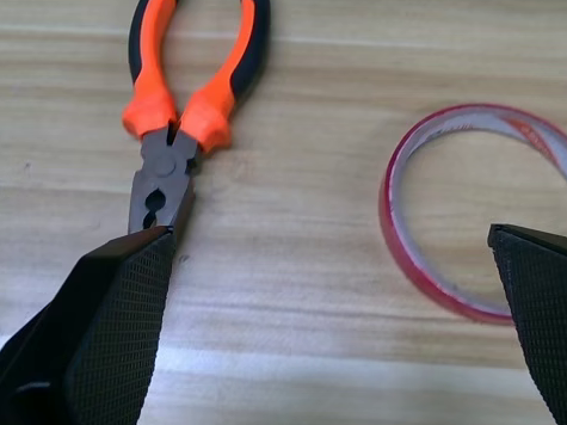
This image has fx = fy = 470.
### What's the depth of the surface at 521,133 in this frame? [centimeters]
20.4 centimeters

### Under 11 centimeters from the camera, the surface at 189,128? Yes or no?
no

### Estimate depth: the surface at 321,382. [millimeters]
168 millimeters

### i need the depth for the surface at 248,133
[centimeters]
20.3 centimeters

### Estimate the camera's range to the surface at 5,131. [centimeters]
20.2 centimeters

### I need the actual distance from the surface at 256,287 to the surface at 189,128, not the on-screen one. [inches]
2.7 inches

